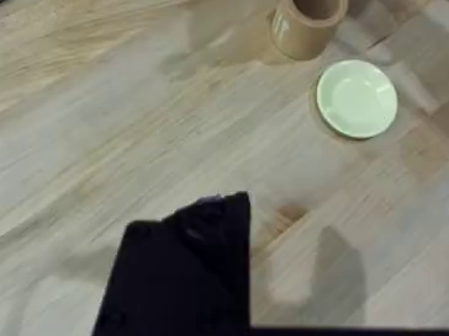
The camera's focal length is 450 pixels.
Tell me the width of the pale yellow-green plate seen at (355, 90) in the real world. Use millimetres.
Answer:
78 mm
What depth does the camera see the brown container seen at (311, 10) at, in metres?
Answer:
0.418 m
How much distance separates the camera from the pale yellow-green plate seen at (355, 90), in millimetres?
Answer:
434 mm
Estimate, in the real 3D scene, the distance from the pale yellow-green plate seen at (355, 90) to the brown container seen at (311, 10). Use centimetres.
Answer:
8.6 cm
